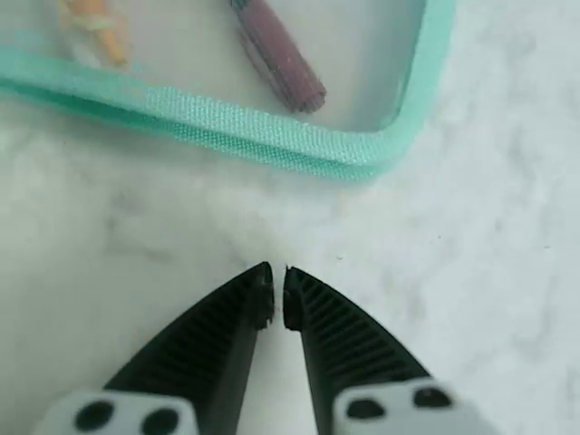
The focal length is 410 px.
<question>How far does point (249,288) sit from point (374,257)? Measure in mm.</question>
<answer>53 millimeters</answer>
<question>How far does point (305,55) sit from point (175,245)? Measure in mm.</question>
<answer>86 millimeters</answer>
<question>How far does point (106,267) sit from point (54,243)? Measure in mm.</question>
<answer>21 millimeters</answer>
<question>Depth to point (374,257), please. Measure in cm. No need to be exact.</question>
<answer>15 centimeters</answer>
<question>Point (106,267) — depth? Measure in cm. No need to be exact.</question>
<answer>15 centimeters</answer>
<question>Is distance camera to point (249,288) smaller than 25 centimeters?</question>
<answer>yes</answer>
